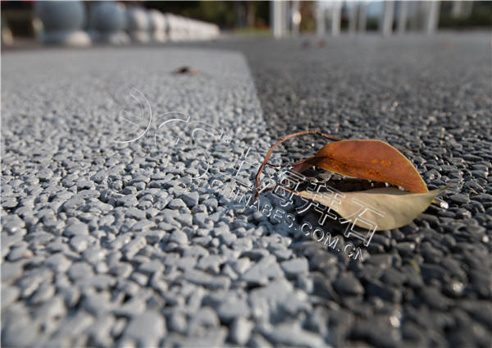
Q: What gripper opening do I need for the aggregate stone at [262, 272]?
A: Close to 0.3 in.
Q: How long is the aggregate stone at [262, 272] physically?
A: My estimate is 0.4 in.
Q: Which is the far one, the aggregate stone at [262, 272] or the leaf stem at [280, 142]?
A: The farther one is the leaf stem.
